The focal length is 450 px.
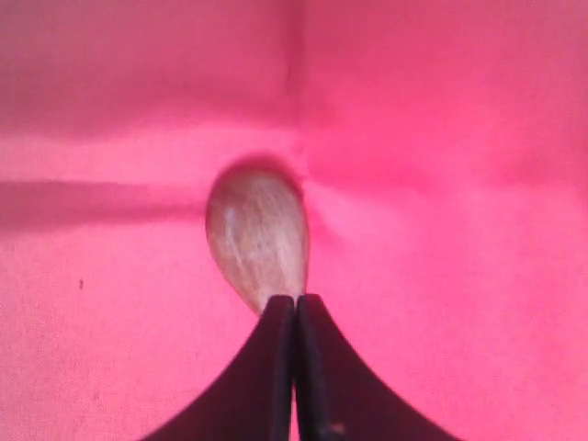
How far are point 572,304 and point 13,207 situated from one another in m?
0.222

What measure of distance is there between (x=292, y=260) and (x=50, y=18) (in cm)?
13.2

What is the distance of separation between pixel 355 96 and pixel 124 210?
0.104 meters

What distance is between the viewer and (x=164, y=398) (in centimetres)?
17.0

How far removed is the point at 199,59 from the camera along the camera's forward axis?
0.183 meters

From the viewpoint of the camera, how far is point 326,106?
0.619ft

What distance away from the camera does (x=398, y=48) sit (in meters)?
0.194

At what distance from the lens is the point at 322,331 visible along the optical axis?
0.312ft

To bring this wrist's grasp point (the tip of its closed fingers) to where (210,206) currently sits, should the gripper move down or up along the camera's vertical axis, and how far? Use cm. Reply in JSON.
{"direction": "up", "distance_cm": 3.2}

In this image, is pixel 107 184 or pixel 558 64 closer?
pixel 107 184

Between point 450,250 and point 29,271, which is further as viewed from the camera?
point 450,250

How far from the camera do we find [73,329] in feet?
0.547

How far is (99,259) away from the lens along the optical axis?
0.171 metres

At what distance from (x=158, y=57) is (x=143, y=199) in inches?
2.25

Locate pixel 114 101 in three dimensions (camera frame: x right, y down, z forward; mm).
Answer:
(-69, -39, 178)

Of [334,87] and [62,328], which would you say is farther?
[334,87]

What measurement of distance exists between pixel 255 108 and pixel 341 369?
126mm

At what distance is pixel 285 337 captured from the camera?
9.3cm

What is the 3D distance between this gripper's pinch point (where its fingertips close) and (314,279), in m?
0.062

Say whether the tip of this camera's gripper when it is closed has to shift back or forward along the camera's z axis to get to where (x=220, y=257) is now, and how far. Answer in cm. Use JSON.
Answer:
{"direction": "forward", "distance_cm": 5.2}

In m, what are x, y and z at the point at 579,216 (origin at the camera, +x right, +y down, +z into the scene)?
(0.121, 0.006, 0.193)

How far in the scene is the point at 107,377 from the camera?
0.552 ft

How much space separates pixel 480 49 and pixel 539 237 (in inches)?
3.33

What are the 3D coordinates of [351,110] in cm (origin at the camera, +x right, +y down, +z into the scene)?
(2.5, -3.8, 19.0)

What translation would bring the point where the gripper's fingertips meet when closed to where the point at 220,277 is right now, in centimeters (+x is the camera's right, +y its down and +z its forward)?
(-2.9, -0.5, 5.7)
